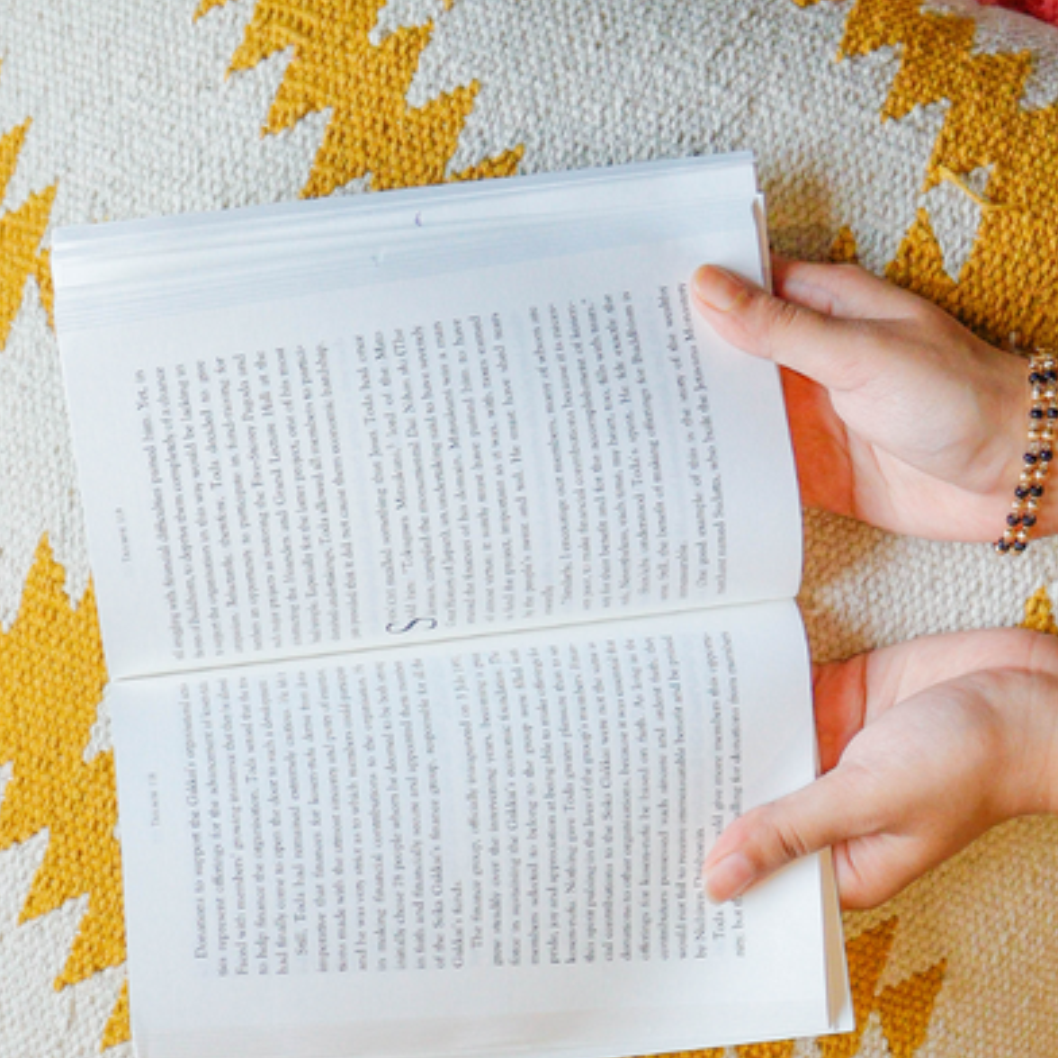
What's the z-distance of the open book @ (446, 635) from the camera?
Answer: 857mm
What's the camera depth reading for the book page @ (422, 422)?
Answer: 847mm
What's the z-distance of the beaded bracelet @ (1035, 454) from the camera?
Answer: 836mm
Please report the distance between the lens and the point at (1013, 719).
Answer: 838mm
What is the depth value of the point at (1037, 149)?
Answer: 845mm
